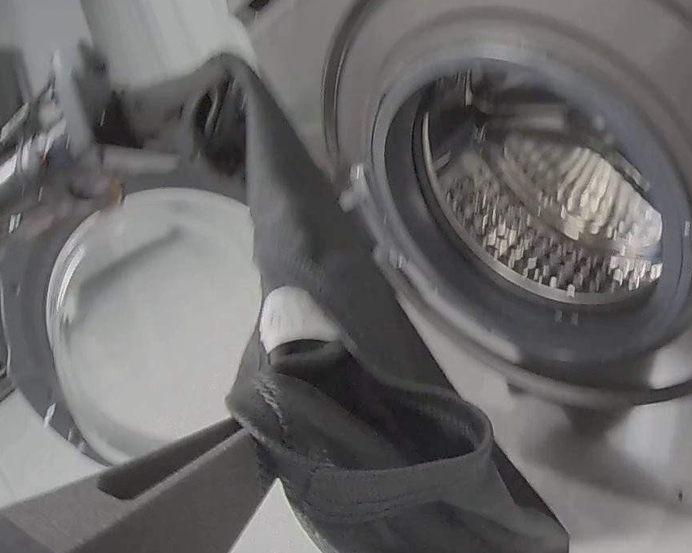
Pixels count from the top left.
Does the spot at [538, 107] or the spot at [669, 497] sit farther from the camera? the spot at [538, 107]
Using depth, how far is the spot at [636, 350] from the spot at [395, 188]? About 0.290 metres, straight-line.
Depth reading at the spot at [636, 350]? About 0.300 metres.
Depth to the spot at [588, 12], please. Around 0.177 metres.
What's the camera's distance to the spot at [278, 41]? I'd estimate 0.432 metres.
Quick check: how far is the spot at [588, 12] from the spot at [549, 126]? About 0.401 metres.
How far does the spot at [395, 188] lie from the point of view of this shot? 0.444 metres, roughly.
